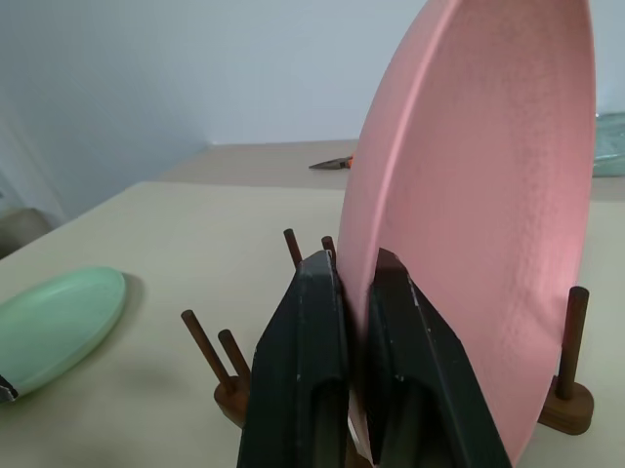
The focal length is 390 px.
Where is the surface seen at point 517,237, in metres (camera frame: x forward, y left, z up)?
(0.185, -0.101, -0.002)

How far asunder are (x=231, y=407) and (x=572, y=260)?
0.728 ft

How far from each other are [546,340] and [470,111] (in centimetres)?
12.6

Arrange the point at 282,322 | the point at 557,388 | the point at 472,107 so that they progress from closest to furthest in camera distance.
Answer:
the point at 282,322 → the point at 472,107 → the point at 557,388

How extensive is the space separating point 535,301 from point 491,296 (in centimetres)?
3.4

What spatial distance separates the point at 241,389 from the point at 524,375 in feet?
0.573

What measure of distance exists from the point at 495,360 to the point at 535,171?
0.298 ft

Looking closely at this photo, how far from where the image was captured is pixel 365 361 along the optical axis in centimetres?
6.8

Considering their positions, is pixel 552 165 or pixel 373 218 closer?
pixel 373 218

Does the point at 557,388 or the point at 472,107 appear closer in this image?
the point at 472,107

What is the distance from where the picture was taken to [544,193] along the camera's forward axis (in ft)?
0.618

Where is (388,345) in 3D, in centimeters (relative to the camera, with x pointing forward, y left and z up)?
(6.2, -1.3, -1.8)

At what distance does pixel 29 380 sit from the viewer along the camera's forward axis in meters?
0.332

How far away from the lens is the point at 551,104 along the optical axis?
0.168 m

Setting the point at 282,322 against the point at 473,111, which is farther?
the point at 473,111

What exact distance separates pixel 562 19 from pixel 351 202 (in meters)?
0.132

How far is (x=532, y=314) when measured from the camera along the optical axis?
7.51 inches

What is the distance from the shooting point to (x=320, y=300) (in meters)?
0.068

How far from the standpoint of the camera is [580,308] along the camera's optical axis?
0.183 m

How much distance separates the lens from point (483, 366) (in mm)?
169

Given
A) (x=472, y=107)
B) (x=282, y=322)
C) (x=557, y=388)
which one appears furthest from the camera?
(x=557, y=388)

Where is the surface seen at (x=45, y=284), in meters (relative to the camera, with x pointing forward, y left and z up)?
(0.496, 0.341, -0.066)

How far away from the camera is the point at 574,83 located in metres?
0.164
